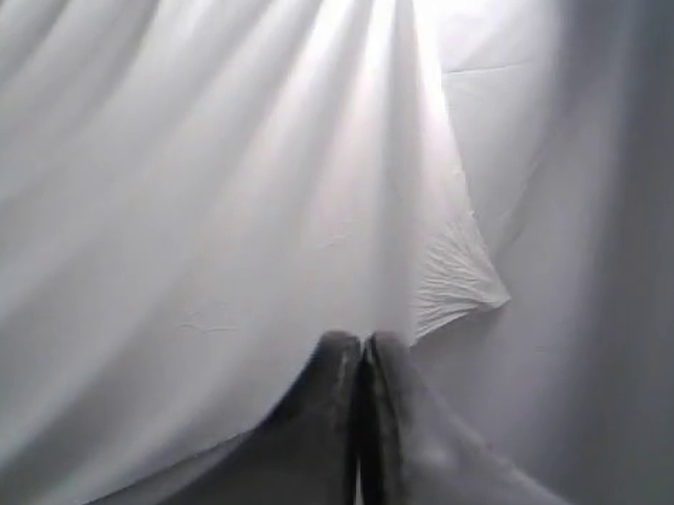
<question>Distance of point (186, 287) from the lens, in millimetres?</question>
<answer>Approx. 1149 millimetres.</answer>
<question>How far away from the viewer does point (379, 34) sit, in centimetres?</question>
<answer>Approx. 110.8 centimetres.</answer>
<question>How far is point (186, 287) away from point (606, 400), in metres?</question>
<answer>Approx. 0.689 metres.</answer>
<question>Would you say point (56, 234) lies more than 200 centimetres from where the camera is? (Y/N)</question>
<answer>N.</answer>
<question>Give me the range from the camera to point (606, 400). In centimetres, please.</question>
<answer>Approx. 109.8 centimetres.</answer>
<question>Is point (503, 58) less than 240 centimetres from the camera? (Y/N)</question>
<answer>Y.</answer>
